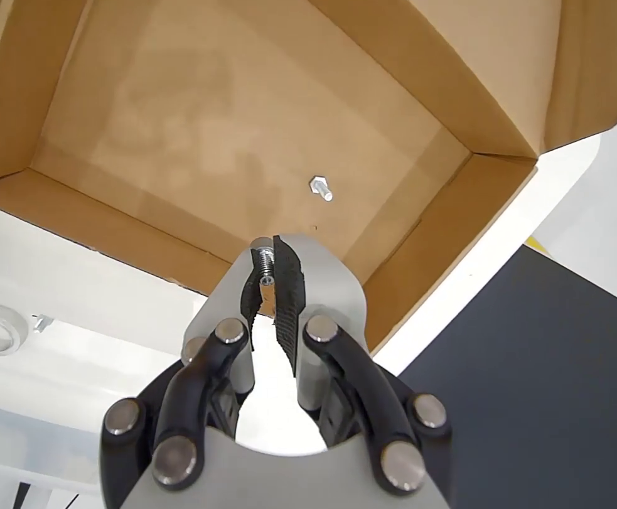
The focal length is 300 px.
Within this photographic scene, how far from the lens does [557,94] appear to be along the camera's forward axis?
0.751ft

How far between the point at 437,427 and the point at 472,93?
0.211m

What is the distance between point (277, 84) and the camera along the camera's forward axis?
0.219 meters

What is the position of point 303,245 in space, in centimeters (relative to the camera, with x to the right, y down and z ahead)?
(-0.4, -0.3, 11.4)

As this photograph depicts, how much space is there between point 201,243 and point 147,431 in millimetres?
205

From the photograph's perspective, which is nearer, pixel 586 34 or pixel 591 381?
pixel 586 34

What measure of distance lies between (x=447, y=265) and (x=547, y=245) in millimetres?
1514

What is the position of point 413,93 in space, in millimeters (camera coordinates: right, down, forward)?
(81, -127, 239)

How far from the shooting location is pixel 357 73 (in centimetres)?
22.7

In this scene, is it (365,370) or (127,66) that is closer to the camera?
(365,370)

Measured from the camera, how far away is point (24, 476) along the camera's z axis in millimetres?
221

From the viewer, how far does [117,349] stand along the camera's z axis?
0.291 meters

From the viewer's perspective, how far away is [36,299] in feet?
0.508

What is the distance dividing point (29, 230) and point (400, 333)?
1.241 ft

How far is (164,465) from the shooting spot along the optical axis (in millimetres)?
53

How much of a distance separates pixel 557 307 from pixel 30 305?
3.409ft

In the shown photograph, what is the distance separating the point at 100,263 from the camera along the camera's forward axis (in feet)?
0.610

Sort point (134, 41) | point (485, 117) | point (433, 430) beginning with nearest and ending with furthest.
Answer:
point (433, 430) → point (134, 41) → point (485, 117)

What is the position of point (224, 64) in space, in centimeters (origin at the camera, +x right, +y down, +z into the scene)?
(-6.1, -13.2, 20.5)

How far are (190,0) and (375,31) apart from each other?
122 mm

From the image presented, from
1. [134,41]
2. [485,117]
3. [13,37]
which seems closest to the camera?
[13,37]

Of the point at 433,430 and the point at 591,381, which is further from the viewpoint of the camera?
the point at 591,381

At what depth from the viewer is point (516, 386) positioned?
75.7 centimetres
